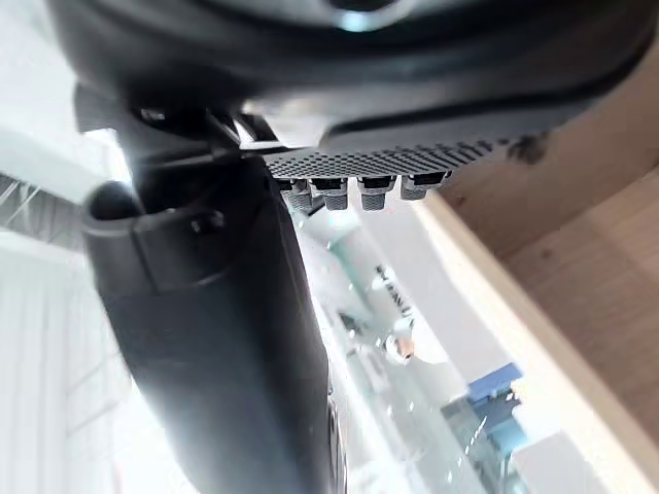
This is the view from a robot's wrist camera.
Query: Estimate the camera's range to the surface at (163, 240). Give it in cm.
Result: 4.6 cm
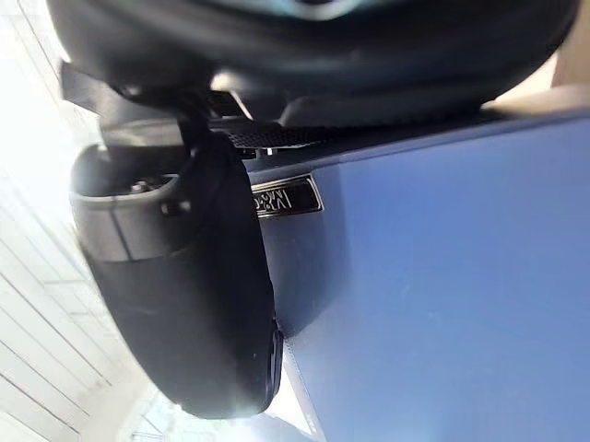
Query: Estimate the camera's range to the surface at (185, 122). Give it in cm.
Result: 4.6 cm
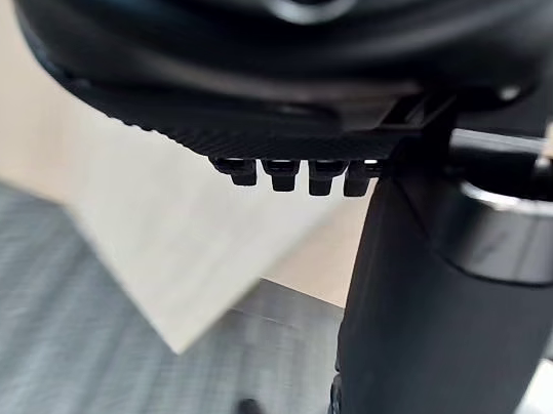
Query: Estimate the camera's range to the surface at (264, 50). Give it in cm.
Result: 4.5 cm
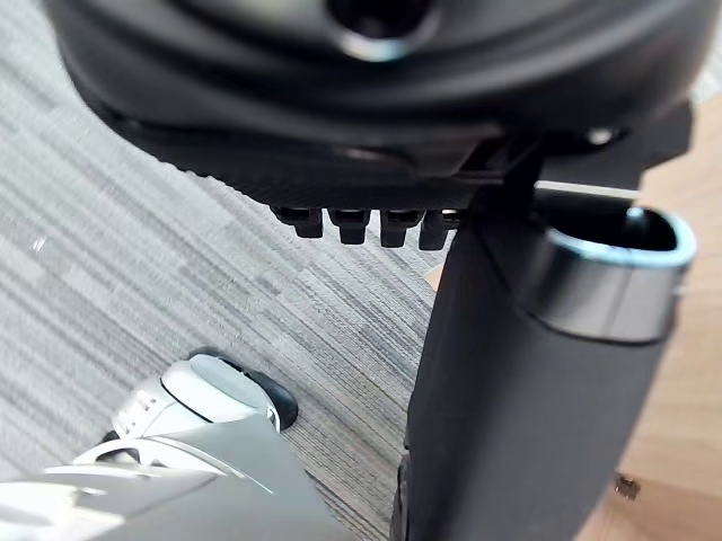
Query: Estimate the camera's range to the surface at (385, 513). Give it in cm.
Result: 56.6 cm
